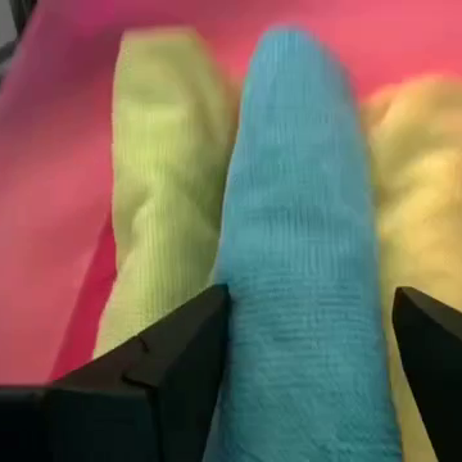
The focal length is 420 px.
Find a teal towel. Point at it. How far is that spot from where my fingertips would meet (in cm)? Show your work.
Where the fingertips would meet: pixel (320, 307), depth ~ 11.0 cm
Teal towel: pixel (306, 408), depth ~ 8.9 cm
Ahead = object depth - fingertip depth = 8.9 - 11.0 = -2.1 cm
Right of the fingertips ~ -0.5 cm
Down from the fingertips ~ 1.8 cm
Straight-line distance = sqrt(ahead**2 + right**2 + down**2) = sqrt((-2.1)**2 + (-0.5)**2 + 1.8**2) = 2.8 cm
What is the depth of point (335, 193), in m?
0.114
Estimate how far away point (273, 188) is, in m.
0.113
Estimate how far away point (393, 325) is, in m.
0.109
